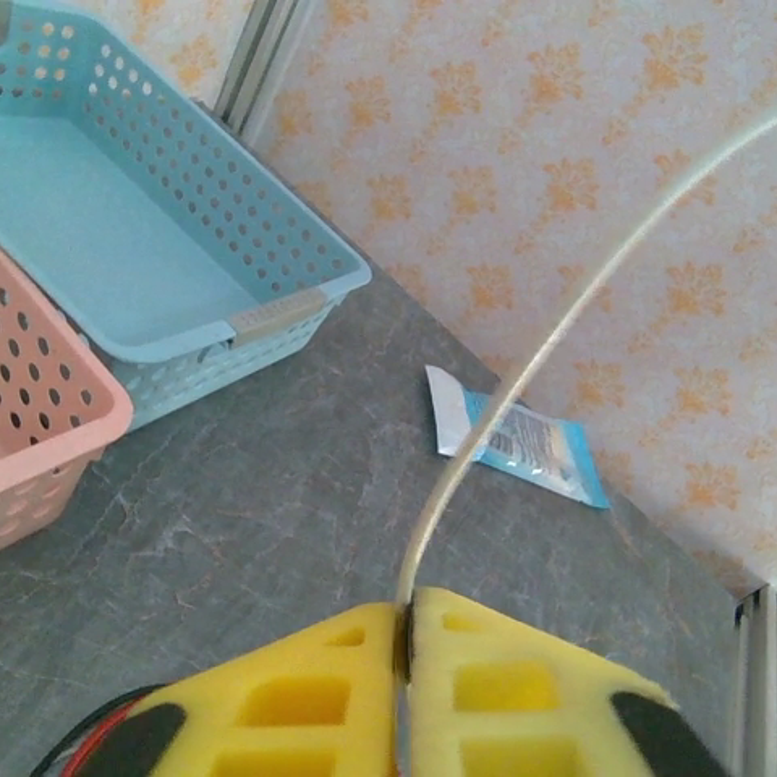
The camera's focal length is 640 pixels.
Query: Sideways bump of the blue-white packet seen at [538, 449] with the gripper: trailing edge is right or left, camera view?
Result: Left.
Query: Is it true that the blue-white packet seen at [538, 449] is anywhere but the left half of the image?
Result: Yes.
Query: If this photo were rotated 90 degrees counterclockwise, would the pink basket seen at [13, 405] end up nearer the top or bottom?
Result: Bottom.
